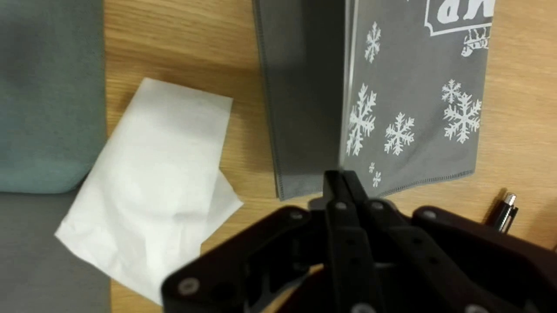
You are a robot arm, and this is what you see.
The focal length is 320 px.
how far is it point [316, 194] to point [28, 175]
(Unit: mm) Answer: about 491 millimeters
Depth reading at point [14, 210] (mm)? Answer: about 516 millimeters
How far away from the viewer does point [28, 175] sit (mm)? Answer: about 506 millimeters
